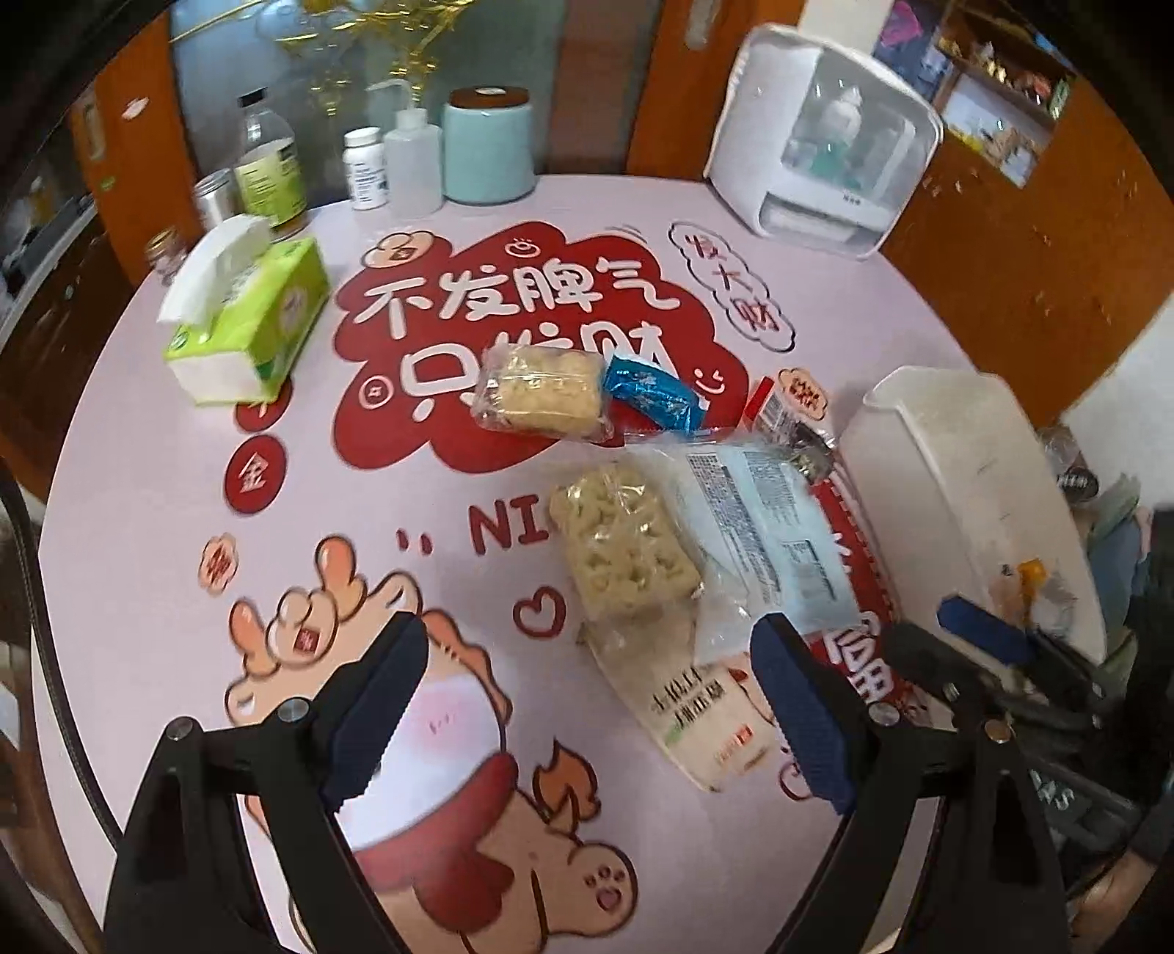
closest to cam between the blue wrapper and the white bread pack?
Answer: the white bread pack
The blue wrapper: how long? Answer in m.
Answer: 0.076 m
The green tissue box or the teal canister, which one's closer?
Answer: the green tissue box
